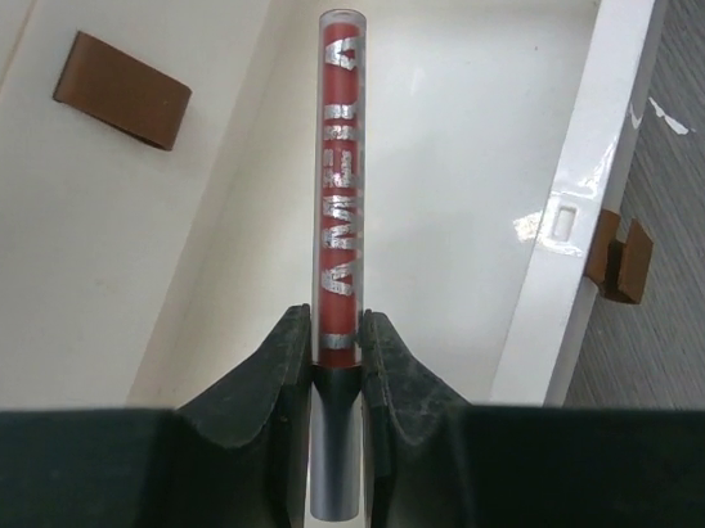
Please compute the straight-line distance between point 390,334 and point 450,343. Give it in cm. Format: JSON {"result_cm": 10.2}
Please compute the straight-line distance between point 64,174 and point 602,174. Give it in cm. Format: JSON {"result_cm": 14.5}
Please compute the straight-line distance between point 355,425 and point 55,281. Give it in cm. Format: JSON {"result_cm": 9.5}
